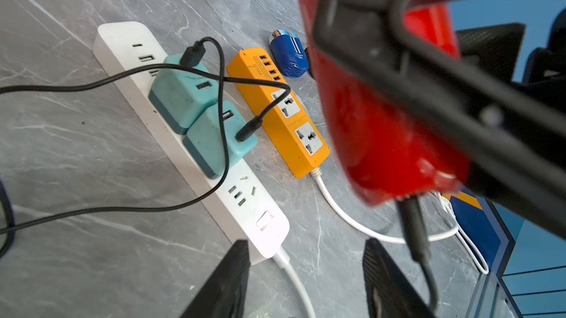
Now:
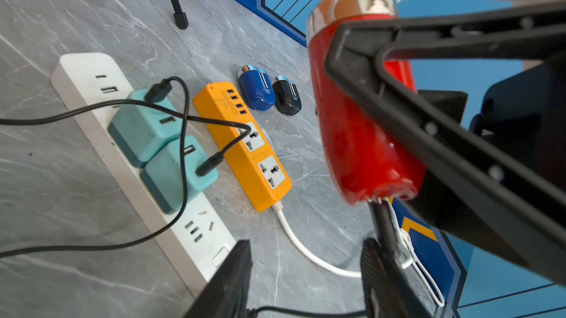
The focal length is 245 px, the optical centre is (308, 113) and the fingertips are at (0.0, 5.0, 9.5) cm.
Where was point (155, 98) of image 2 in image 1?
[190, 62]
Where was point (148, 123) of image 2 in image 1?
[186, 89]
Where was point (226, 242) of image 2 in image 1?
[268, 207]
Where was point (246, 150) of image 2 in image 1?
[282, 117]
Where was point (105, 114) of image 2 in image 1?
[144, 82]
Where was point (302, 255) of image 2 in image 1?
[342, 220]
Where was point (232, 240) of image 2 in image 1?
[274, 205]
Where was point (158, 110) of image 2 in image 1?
[194, 74]
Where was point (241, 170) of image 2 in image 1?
[278, 137]
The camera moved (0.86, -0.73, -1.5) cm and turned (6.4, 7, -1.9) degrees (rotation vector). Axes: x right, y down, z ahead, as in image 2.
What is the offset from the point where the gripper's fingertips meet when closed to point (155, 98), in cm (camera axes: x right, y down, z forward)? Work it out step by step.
In image 1: (190, 62)
Lens distortion: small, but non-square pixels can throw off triangulation
Estimated depth: about 17.5 cm
Right of the camera = (x - centre x) * depth / focal length = (155 - 308) * 17.5 / 245 = -10.9 cm
Down from the camera = (y - centre y) * depth / focal length = (98 - 113) * 17.5 / 245 = -1.1 cm
Offset = (right, down, depth) - fingertips = (-10.9, -1.1, 17.5) - (0.0, 5.0, 9.5) = (-10.9, -6.1, 8.0) cm
Is that point where the fingertips would close? no
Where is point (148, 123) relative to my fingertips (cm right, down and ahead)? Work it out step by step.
In image 1: (186, 89)
Lens distortion: small, but non-square pixels can throw off triangulation
Estimated depth: about 17.2 cm
Right of the camera = (x - centre x) * depth / focal length = (148 - 308) * 17.2 / 245 = -11.2 cm
Down from the camera = (y - centre y) * depth / focal length = (123 - 113) * 17.2 / 245 = 0.7 cm
Offset = (right, down, depth) - fingertips = (-11.2, 0.7, 17.2) - (0.0, 5.0, 9.5) = (-11.2, -4.3, 7.7) cm
Is that point where the fingertips would close? no
